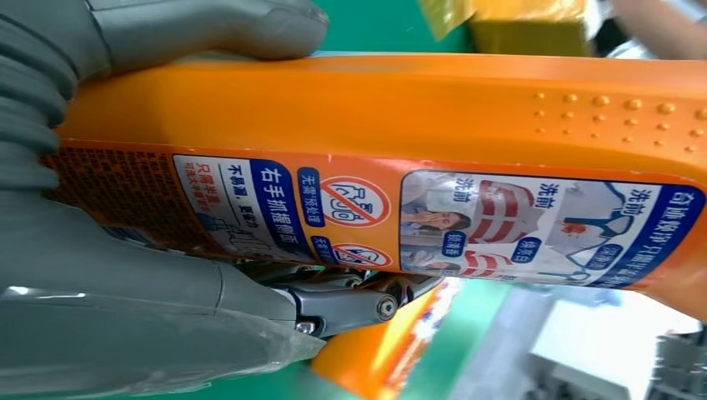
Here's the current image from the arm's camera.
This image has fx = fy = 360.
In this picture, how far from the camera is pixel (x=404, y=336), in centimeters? 34.5 cm
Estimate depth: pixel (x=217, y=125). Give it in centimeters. 9.6 cm
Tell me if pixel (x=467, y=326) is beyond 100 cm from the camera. no
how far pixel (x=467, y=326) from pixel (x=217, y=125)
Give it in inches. 23.2 in
